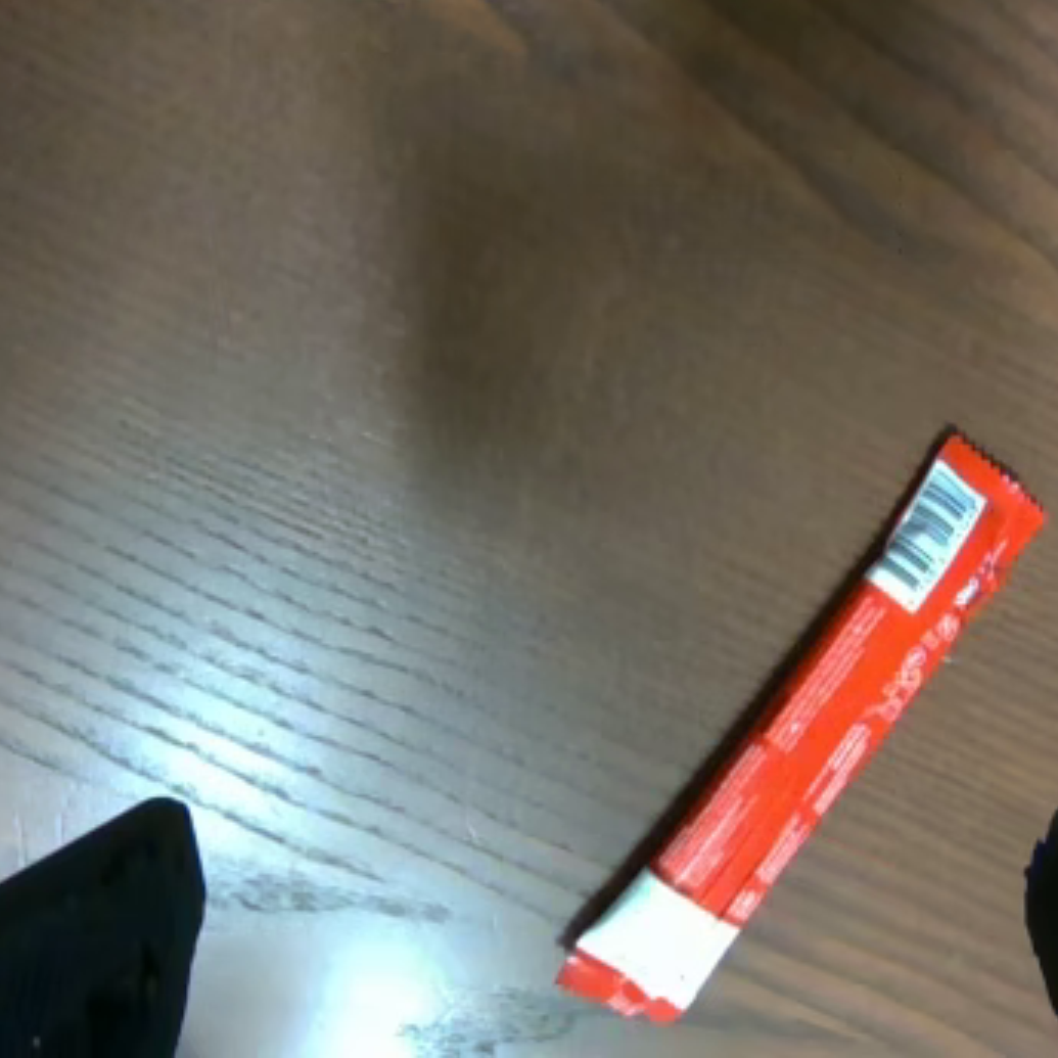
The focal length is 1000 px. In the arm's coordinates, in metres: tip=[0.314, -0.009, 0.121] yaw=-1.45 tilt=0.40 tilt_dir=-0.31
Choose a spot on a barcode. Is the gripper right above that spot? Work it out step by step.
Barcode: pixel (939, 522)
Going straight down, the gripper lands at: (501, 604)
Error right in the image: about 0.100 m
Error up in the image: about 0.019 m
Image right, in the arm's axes = (cos(yaw), sin(yaw)) = (cos(-1.45), sin(-1.45)) = (0.121, -0.993)
Image up, in the arm's axes = (-sin(yaw), cos(yaw)) = (0.993, 0.121)
Move = error right * image right + error up * image up = 0.100 * (0.121, -0.993) + 0.019 * (0.993, 0.121) = (0.031, -0.097) m
New position = tip + move = (0.314, -0.009) + (0.031, -0.097) = (0.345, -0.106) m
Distance to move = sqrt(0.031^2 + (-0.097)^2) = 0.102 m
Lined up (within 0.02 m)? 0.102 >= 0.02, so no
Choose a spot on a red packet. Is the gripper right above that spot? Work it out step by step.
Red packet: pixel (645, 955)
Going straight down, the gripper lands at: (501, 604)
Error right in the image: about 0.033 m
Error up in the image: about -0.083 m
Image right, in the arm's axes = (cos(yaw), sin(yaw)) = (cos(-1.45), sin(-1.45)) = (0.121, -0.993)
Image up, in the arm's axes = (-sin(yaw), cos(yaw)) = (0.993, 0.121)
Move = error right * image right + error up * image up = 0.033 * (0.121, -0.993) + (-0.083) * (0.993, 0.121) = (-0.078, -0.043) m
New position = tip + move = (0.314, -0.009) + (-0.078, -0.043) = (0.236, -0.052) m
Distance to move = sqrt((-0.078)^2 + (-0.043)^2) = 0.089 m
Lined up (within 0.02 m)? 0.089 >= 0.02, so no
